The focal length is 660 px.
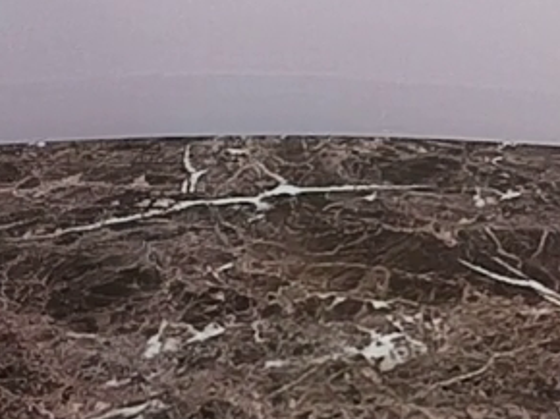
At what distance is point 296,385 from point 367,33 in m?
0.312

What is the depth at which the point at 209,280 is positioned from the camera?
14.79 inches

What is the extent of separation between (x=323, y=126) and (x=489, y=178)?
0.149 m

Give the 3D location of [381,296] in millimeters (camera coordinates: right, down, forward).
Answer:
(56, 48, 364)

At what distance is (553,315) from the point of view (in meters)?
0.350

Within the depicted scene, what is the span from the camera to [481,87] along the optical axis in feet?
1.769

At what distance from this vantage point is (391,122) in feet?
1.823

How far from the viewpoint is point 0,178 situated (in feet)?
1.574

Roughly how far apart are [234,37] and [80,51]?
12.7 cm

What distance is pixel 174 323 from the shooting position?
0.346m

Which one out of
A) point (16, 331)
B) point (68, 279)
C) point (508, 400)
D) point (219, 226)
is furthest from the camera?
point (219, 226)

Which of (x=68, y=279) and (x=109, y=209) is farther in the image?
(x=109, y=209)

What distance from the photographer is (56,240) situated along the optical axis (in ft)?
1.347

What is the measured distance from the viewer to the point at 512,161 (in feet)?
1.673

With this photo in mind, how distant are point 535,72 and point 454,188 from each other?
15.2cm

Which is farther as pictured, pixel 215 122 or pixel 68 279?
pixel 215 122

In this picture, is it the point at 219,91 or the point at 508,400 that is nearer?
the point at 508,400

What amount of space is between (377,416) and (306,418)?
0.033 metres

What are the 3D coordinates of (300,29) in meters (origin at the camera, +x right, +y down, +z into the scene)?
(0.014, -0.142, 0.515)

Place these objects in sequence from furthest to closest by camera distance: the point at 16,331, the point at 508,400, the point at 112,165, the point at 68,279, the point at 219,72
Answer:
the point at 219,72 > the point at 112,165 > the point at 68,279 > the point at 16,331 > the point at 508,400

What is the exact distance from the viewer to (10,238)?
412mm

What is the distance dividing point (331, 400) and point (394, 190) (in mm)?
200

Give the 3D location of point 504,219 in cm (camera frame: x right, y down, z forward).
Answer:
(15.3, 0.5, 43.4)
